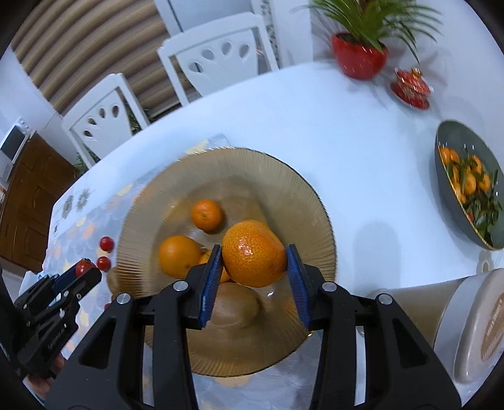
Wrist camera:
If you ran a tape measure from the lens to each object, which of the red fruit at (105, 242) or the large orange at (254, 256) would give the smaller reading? the large orange
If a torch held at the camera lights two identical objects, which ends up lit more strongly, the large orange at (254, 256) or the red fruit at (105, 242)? the large orange
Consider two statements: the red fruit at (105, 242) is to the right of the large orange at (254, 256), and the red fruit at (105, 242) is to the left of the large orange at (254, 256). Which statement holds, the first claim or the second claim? the second claim
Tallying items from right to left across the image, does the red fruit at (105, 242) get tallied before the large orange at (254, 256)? no
